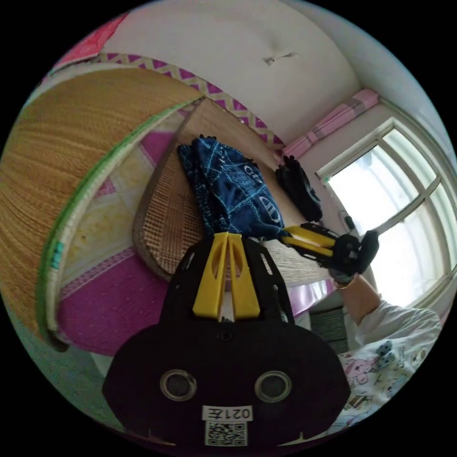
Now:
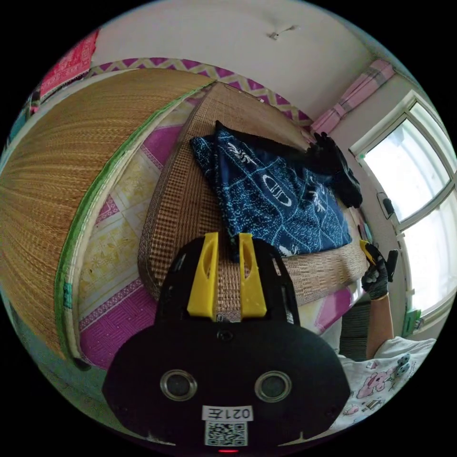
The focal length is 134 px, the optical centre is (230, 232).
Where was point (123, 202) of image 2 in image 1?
[120, 185]
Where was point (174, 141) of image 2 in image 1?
[166, 145]
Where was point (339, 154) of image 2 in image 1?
[302, 175]
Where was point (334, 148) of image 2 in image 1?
[299, 170]
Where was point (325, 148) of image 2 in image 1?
[291, 169]
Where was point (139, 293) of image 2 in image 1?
[129, 261]
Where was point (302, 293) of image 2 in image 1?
hidden
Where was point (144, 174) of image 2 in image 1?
[140, 167]
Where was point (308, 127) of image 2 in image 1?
[279, 151]
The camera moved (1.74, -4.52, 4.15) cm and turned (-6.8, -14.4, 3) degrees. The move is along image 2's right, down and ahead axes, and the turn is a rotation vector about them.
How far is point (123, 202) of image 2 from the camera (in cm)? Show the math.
Match in image 1: (120, 185)
Lens distortion: too large to triangulate
Depth by eye: about 15.0 cm
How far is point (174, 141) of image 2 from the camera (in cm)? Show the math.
Match in image 1: (166, 145)
Lens distortion: too large to triangulate
Depth by eye: about 23.1 cm
